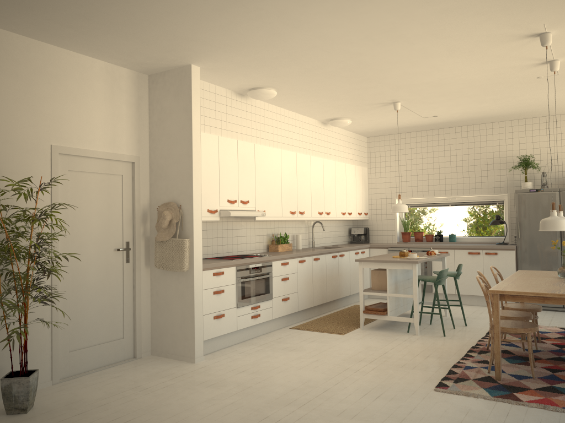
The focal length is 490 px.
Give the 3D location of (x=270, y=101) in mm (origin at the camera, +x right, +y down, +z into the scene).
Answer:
(-159, -1372, 6272)

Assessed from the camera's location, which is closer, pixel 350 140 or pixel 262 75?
pixel 262 75

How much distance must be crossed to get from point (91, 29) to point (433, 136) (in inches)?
241

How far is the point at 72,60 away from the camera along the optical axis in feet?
14.3

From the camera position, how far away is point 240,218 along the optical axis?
20.8 ft

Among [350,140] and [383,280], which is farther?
[350,140]

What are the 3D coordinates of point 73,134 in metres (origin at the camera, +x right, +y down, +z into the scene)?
(-1.86, -0.66, 4.36)

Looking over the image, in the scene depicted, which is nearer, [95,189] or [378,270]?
[95,189]

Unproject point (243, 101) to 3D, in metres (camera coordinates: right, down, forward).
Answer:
(-0.48, -1.29, 5.93)

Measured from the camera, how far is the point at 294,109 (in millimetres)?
6753

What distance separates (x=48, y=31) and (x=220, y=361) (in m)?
3.28

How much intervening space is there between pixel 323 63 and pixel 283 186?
2.16 m

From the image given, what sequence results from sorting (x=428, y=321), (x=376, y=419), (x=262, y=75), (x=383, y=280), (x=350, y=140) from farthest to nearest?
(x=350, y=140) > (x=428, y=321) > (x=383, y=280) > (x=262, y=75) > (x=376, y=419)

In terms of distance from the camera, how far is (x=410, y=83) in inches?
220

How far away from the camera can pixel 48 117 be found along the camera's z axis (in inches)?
164

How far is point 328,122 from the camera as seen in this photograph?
768 cm

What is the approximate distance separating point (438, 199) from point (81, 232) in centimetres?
611

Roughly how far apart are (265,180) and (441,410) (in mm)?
3599

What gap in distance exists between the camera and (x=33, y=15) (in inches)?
142

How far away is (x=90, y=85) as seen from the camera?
451cm

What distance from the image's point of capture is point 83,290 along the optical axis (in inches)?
174

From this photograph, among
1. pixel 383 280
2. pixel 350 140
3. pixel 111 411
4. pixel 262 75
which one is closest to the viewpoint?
pixel 111 411

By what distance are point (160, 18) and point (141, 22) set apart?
178mm
